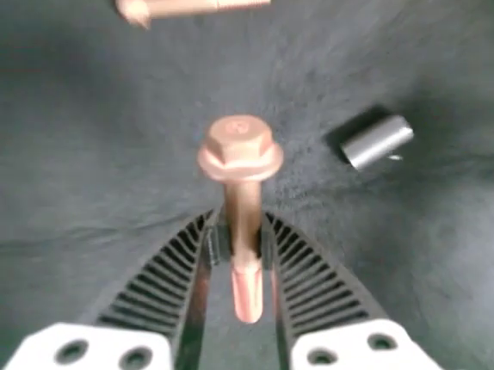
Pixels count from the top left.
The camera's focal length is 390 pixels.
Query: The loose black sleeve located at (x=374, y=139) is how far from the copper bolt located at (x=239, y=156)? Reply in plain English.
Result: Roughly 11.4 centimetres in a straight line.
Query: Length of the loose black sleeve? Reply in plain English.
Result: Best guess, 3.5 centimetres.
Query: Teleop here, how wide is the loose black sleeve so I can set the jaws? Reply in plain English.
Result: That'd be about 1.6 centimetres.
